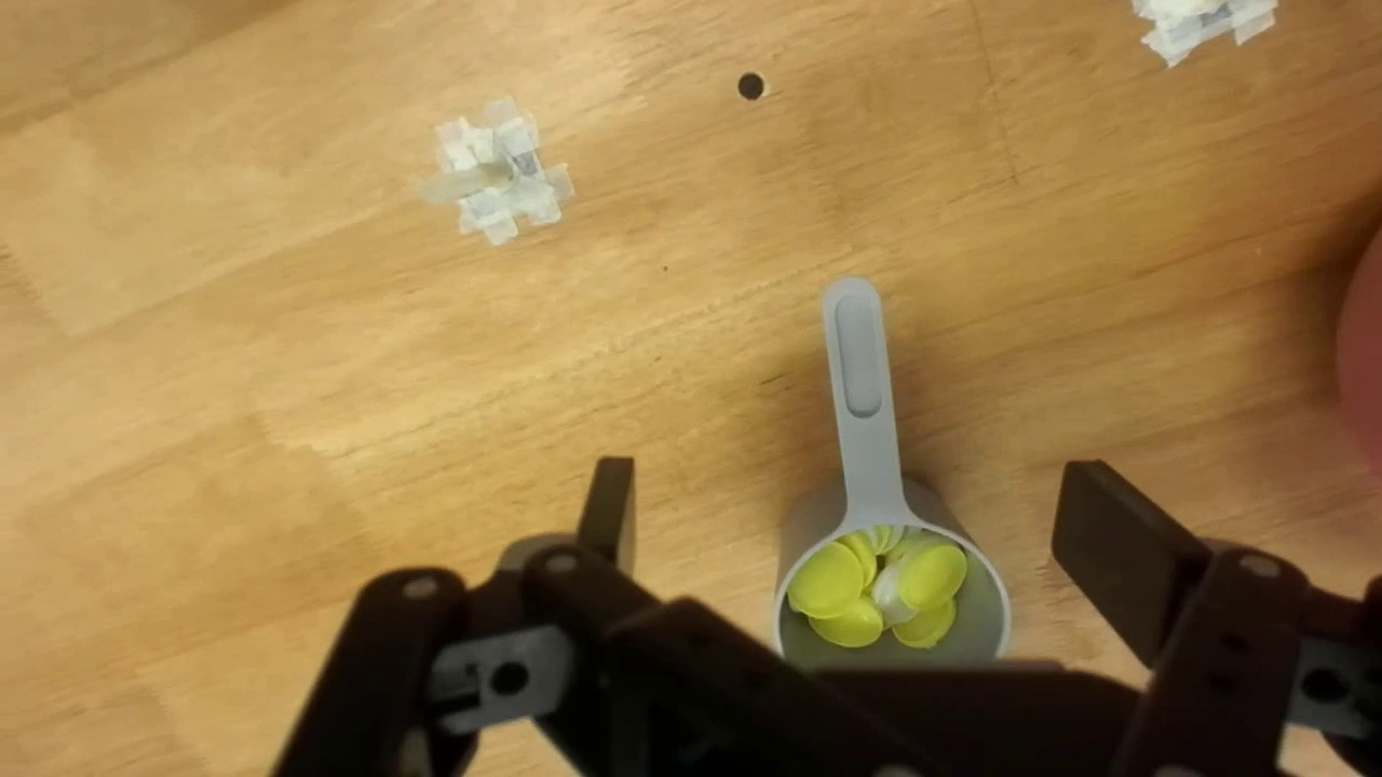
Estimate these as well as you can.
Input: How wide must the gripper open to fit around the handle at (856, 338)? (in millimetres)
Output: 19 mm
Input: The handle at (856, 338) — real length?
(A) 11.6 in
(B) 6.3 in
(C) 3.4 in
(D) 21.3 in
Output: C
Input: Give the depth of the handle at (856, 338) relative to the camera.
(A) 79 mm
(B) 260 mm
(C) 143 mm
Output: B
